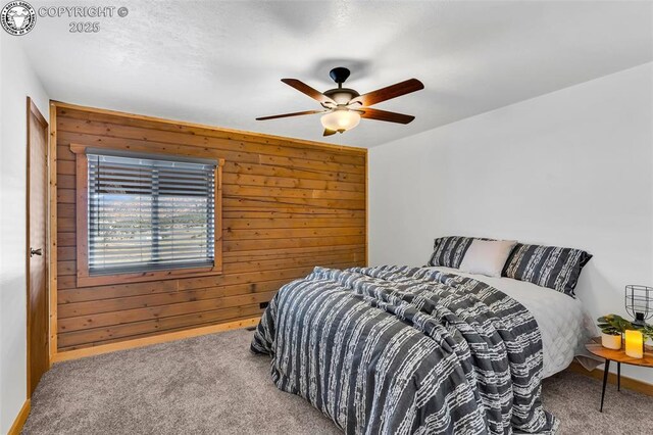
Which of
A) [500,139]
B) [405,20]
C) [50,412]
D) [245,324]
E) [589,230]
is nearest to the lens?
[405,20]

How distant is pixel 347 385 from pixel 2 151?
91.2 inches

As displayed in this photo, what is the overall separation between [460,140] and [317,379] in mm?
3068

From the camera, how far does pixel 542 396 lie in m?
2.41

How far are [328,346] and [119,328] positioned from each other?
8.36 ft

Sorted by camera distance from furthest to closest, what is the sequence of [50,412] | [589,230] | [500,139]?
[500,139], [589,230], [50,412]

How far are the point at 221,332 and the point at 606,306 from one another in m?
3.76

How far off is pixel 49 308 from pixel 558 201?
4.81 m

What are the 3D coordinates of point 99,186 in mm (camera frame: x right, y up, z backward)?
(-2268, 311, -3299)

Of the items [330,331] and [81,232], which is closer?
[330,331]

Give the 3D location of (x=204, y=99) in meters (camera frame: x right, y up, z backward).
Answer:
(-1.15, 1.11, -3.11)

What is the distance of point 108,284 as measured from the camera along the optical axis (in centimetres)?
336

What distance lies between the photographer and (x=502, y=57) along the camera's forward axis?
236 centimetres

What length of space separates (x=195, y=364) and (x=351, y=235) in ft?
9.46

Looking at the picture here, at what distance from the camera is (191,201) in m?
3.80

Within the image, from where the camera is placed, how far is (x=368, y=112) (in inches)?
101

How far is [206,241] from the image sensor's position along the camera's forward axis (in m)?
3.91

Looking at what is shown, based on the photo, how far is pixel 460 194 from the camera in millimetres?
3867

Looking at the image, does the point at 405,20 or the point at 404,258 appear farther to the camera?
the point at 404,258

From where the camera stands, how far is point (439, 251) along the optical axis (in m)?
3.75

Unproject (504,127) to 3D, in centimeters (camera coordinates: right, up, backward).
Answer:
(185, 94, -344)

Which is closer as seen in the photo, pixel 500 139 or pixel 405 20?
pixel 405 20

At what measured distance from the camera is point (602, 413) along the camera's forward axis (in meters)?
2.21
